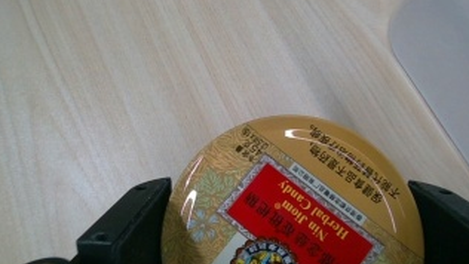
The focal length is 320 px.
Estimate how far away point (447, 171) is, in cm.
14.0
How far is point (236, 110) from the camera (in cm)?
14.7
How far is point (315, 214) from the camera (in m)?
0.080
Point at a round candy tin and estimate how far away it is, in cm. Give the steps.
Pixel: (293, 238)
Edge pixels: (164, 232), (420, 232)
Size in pixels = 420 − 164 = 256 px
Physical size ≈ 6.4 cm
Distance = focal length × physical size / size in pixels = 320 × 6.4 / 256 = 8.0 cm
